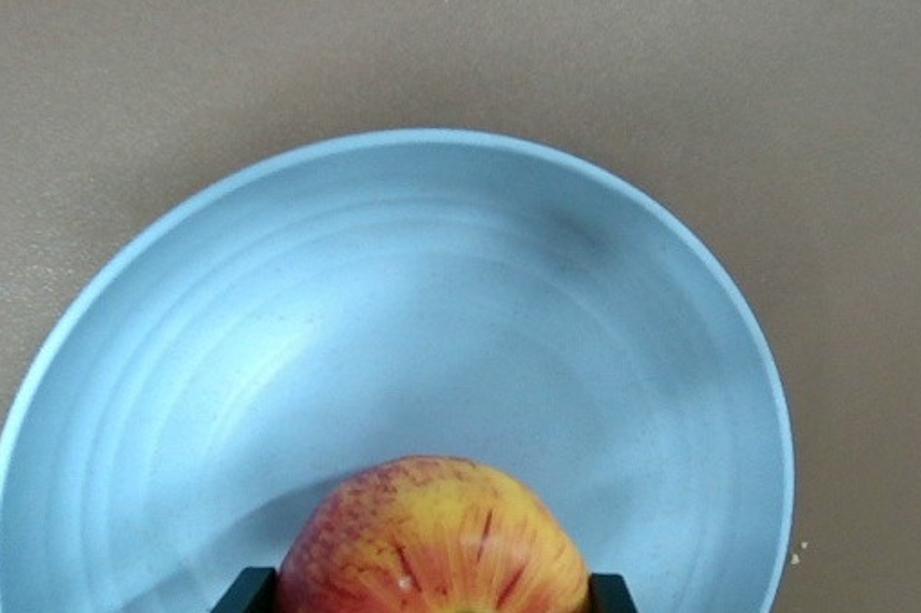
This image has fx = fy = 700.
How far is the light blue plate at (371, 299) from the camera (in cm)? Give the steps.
Physical size ≈ 18.5 cm
Edge pixels: (9, 418), (783, 397)
Apparent size = √((783 - 9)² + (418 - 397)²) = 774 px
Distance from the camera = focal length · physical size / apparent size = 700 · 18.5 / 774 = 16.7 cm
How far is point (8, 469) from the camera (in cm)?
14.9
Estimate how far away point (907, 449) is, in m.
0.23
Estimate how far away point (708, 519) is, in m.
0.20
